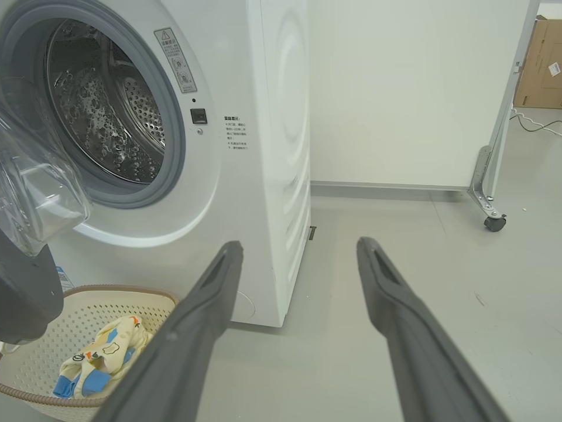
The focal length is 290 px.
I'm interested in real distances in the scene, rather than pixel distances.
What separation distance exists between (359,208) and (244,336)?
2.035 ft

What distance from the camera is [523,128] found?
177.4 cm

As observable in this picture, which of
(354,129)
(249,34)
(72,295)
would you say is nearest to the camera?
(249,34)

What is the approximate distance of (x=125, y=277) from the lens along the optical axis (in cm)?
63.6

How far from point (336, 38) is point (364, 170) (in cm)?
43.6

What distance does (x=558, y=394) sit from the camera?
46.6 cm

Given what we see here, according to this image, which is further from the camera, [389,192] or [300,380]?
[389,192]

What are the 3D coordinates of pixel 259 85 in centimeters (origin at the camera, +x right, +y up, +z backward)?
(-2.8, 16.1, -37.8)

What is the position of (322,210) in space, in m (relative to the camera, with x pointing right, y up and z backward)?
(0.155, 0.000, -1.067)

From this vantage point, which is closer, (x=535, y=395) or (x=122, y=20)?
(x=122, y=20)

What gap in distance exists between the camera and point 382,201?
109.1cm

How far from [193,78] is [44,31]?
0.267 meters

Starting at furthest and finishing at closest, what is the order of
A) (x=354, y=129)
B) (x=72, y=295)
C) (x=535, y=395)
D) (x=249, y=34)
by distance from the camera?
(x=354, y=129) > (x=72, y=295) > (x=535, y=395) > (x=249, y=34)

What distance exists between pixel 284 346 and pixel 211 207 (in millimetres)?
335

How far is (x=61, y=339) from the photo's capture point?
0.593m

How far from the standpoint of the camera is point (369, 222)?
982 millimetres

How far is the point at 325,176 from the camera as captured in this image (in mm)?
1083

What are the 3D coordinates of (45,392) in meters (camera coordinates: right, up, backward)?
(-0.427, -0.329, -0.537)

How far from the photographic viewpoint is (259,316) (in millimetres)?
604

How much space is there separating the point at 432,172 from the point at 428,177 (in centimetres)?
2.1

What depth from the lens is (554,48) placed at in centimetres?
201.9

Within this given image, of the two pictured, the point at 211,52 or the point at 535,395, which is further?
the point at 535,395

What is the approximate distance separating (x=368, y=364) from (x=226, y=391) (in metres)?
0.273
